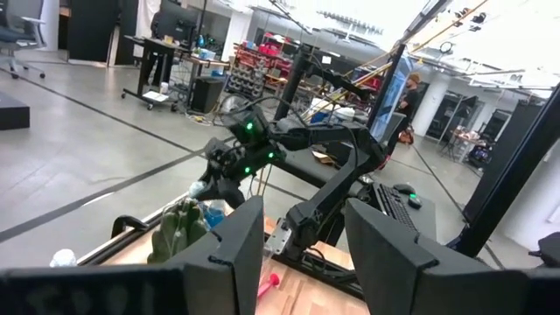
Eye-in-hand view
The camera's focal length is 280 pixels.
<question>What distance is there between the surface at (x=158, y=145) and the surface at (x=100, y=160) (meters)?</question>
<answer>0.68</answer>
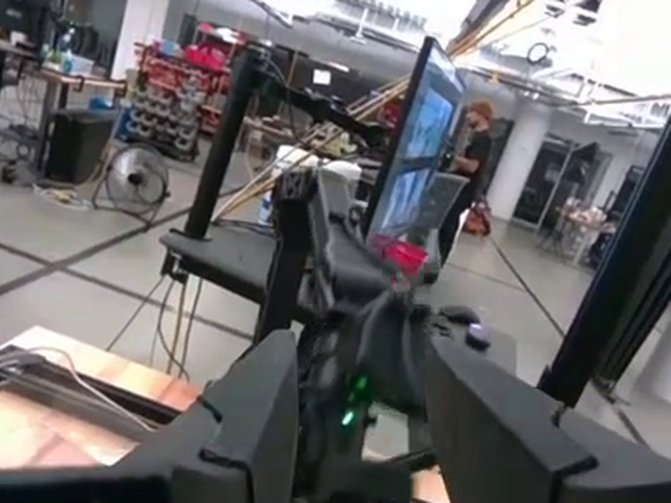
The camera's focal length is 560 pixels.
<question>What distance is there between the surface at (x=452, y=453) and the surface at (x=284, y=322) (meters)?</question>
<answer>0.65</answer>
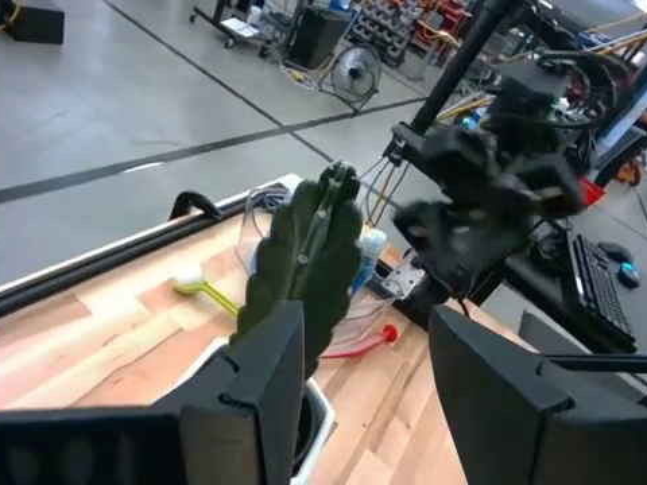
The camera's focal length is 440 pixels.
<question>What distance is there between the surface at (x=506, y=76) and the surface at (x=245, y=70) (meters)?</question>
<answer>3.65</answer>
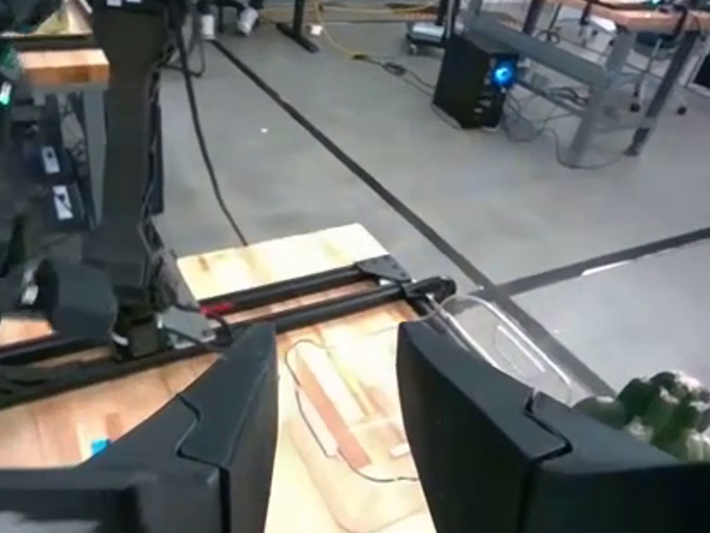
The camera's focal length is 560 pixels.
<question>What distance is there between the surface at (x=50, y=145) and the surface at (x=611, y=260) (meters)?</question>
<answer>2.40</answer>
